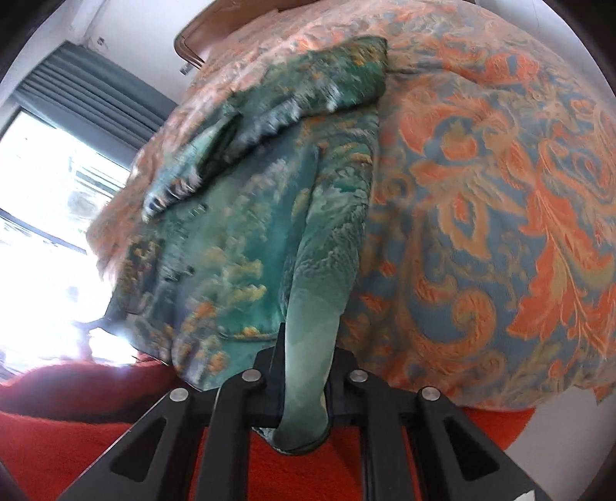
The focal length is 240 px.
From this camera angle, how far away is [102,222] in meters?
0.63

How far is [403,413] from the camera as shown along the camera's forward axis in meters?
0.06

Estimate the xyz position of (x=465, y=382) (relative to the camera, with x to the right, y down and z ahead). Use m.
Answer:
(0.099, 0.072, 0.107)

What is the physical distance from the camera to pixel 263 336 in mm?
159

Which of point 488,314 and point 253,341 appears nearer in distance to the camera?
point 488,314

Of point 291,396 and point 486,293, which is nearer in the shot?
point 291,396

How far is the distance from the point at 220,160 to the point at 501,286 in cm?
33.4

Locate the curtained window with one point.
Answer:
[57,173]

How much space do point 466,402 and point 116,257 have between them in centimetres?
80.2

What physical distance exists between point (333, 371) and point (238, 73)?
3.234 feet

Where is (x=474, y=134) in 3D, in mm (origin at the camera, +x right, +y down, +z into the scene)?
(151, -114, 145)

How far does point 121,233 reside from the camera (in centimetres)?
59.1

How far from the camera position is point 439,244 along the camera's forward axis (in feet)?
0.46

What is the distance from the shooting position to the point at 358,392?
0.235ft

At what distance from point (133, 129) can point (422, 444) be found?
2.57m

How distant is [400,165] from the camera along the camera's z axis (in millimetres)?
176

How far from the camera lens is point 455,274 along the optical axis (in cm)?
12.9
